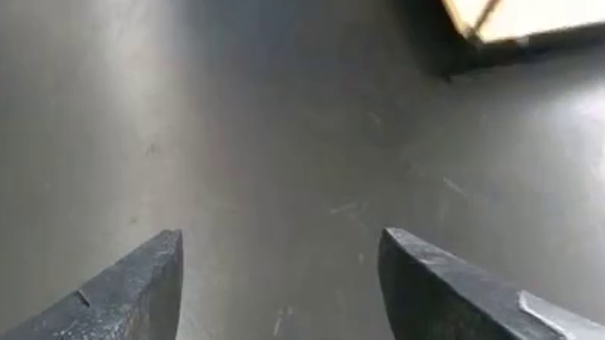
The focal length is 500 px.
Q: Which is further into the scene, the spot at pixel [259, 0] or the spot at pixel [334, 186]?
A: the spot at pixel [259, 0]
Q: Which of the spot at pixel [540, 229] or the spot at pixel [235, 333] is the shorter distance from the camera?
A: the spot at pixel [235, 333]
Q: Estimate how far the spot at pixel [601, 12] lies from the spot at pixel [259, 0] in the physical scene.
A: 23.9 cm
Q: Report the depth value at the spot at pixel [601, 12].
A: 35.8 cm
Q: Estimate how far from the lens the spot at pixel [305, 90] is.
A: 36.3 cm
Q: Along the viewing direction, how far away is the spot at pixel [464, 31]?
A: 34.0 cm
